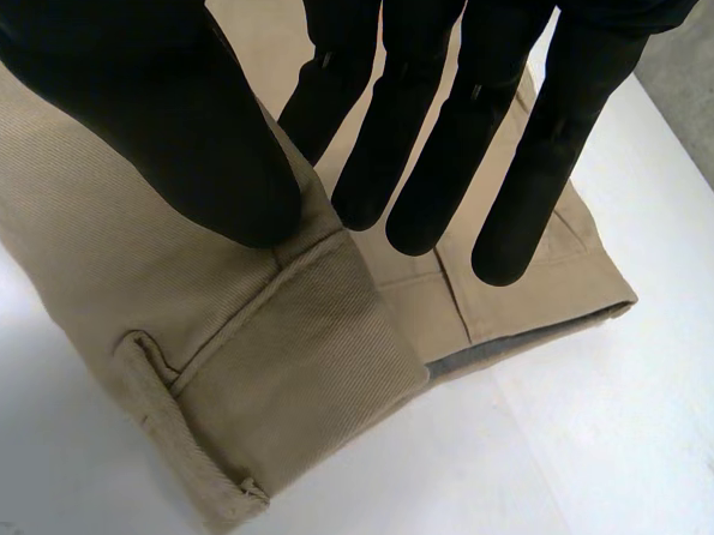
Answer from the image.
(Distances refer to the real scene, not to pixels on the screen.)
what is distance between pixel (x=685, y=154) and pixel (x=0, y=366) Answer: ~735 millimeters
What's the depth of pixel (x=685, y=154) in this frame? Answer: Roughly 613 millimeters from the viewpoint.
Pixel (x=485, y=433) vs pixel (x=693, y=152), which is nearer the lens? Answer: Pixel (x=485, y=433), by the look of it.
How distant is pixel (x=693, y=152) from pixel (x=628, y=350)? Answer: approx 440 millimeters
dist pixel (x=485, y=433) to pixel (x=399, y=433)? Answer: The distance is about 50 millimeters.
Quick one: depth of pixel (x=399, y=433)? Answer: That's 204 millimeters.
